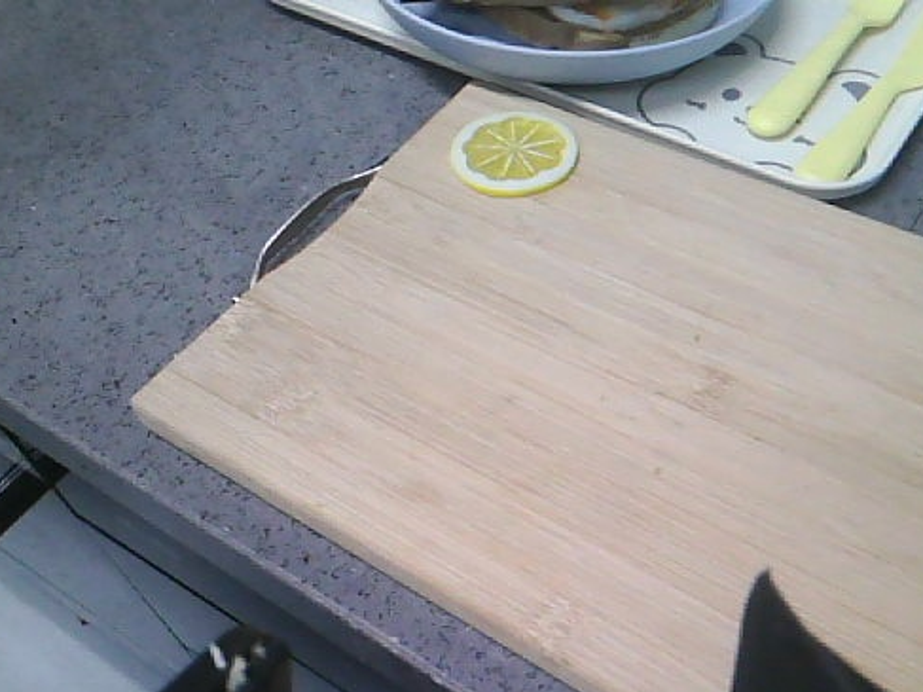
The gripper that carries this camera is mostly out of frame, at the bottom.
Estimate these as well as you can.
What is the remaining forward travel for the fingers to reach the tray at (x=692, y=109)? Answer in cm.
39.7 cm
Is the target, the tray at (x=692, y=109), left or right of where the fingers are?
right
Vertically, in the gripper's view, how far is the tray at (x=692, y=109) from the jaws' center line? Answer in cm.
up: 5.8 cm
